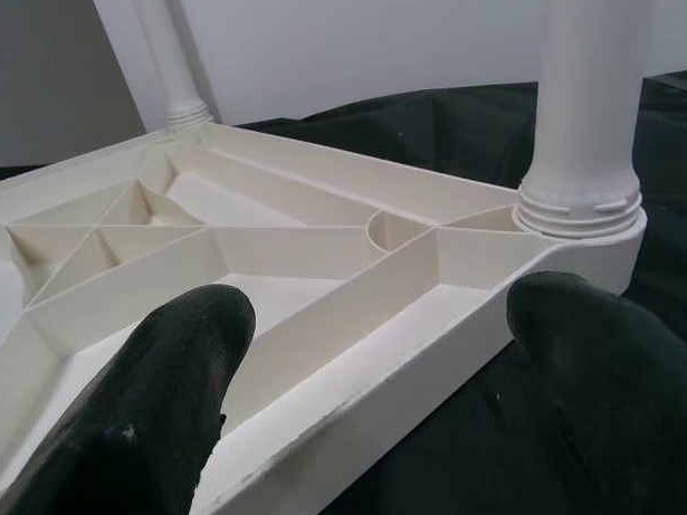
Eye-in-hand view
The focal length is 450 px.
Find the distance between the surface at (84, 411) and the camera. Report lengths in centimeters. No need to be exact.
6
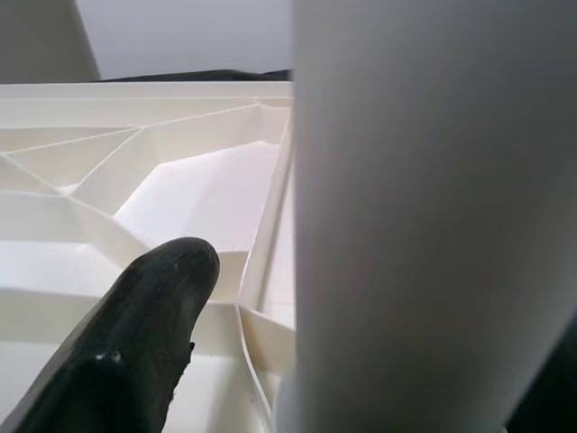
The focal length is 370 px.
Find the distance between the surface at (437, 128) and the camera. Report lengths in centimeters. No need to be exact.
7
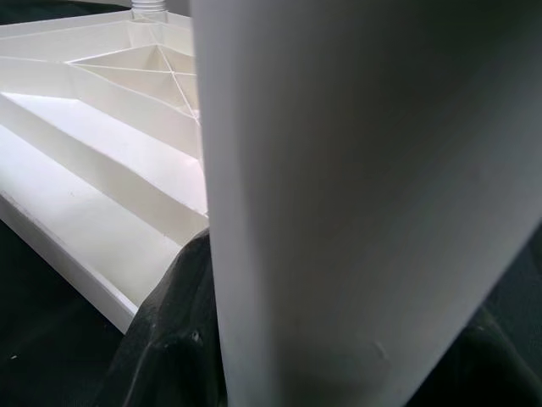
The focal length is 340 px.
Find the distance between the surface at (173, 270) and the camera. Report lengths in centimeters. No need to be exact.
7
